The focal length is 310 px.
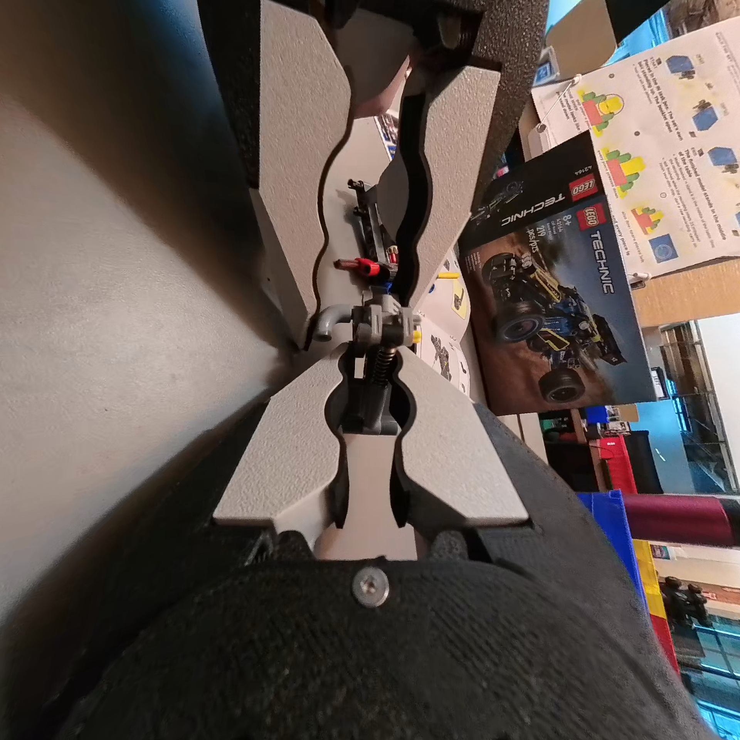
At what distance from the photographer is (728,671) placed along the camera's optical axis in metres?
4.013

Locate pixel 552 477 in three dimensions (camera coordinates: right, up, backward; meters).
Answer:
(0.043, -0.025, -0.072)

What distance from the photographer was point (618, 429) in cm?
174.4

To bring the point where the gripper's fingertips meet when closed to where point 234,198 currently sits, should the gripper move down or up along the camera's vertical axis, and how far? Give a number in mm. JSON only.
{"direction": "up", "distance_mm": 57}

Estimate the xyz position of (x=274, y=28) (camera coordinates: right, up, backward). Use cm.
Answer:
(-2.4, 8.5, -7.8)

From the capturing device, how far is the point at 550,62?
1546mm

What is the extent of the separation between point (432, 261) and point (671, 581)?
8.451ft

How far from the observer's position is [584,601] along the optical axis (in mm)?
51

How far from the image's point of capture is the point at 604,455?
4.935ft

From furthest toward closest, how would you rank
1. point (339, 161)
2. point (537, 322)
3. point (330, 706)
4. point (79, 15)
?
point (537, 322)
point (339, 161)
point (79, 15)
point (330, 706)

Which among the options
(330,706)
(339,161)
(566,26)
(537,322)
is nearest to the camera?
(330,706)

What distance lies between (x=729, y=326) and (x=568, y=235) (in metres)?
6.989

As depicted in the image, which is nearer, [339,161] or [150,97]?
[150,97]

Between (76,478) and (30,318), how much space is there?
4.0 centimetres

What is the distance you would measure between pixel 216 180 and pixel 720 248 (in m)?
0.533

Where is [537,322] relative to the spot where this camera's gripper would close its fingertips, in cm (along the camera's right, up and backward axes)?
(17.1, 3.4, -16.4)

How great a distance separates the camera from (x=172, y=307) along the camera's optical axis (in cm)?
10.1

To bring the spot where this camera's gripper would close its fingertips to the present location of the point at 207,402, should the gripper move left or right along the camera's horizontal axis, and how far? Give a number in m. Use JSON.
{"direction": "left", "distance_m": 0.055}

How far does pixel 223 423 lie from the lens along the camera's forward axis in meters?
0.108

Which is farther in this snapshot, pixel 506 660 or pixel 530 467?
pixel 530 467

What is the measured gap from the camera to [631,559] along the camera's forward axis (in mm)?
218

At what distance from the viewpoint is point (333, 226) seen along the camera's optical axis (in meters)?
0.181

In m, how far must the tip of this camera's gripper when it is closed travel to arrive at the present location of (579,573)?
0.116

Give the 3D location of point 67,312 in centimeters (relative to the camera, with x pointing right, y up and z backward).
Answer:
(-7.8, 1.5, -8.1)

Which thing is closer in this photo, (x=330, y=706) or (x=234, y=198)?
(x=330, y=706)

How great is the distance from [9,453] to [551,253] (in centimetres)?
37.9

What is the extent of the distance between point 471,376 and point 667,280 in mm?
278
